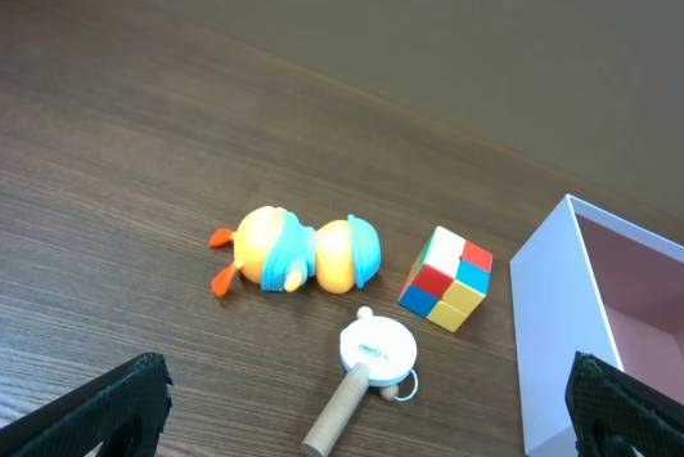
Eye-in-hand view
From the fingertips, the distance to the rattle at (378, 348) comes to 181mm.
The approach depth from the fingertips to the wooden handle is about 78mm.
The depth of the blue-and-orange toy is 270mm.
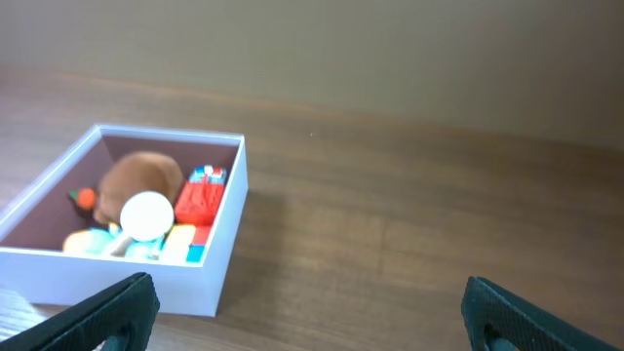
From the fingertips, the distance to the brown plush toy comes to 308mm.
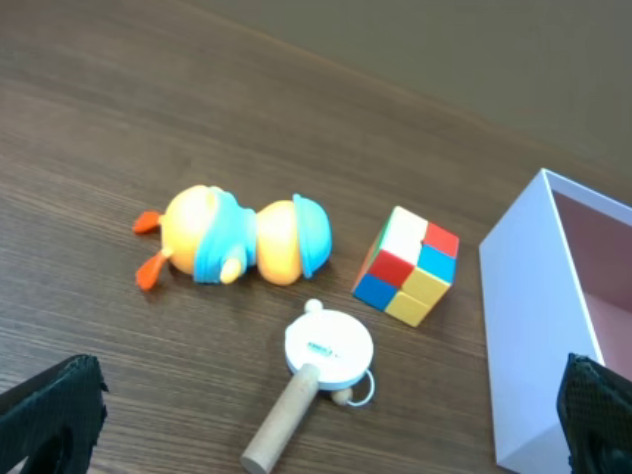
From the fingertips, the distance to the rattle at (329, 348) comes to 180mm.
